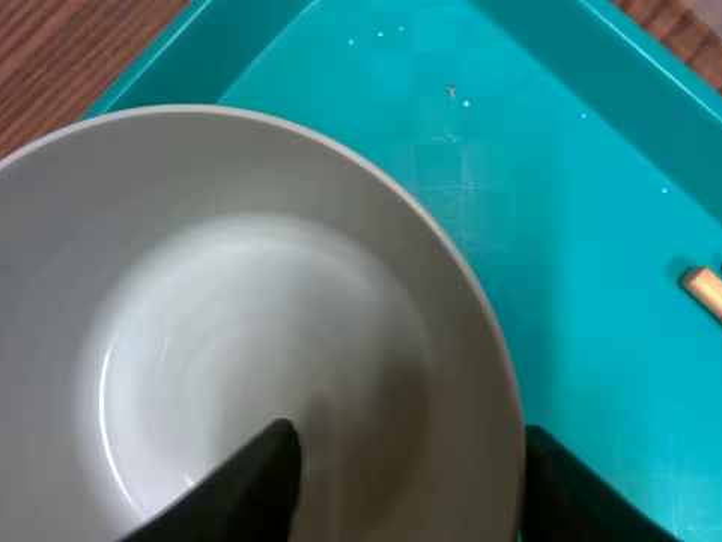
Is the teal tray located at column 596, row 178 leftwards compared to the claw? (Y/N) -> N
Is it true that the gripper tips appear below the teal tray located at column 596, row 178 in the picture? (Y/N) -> Y
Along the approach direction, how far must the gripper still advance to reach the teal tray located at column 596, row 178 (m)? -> 0.056 m
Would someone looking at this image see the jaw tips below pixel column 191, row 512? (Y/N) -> N
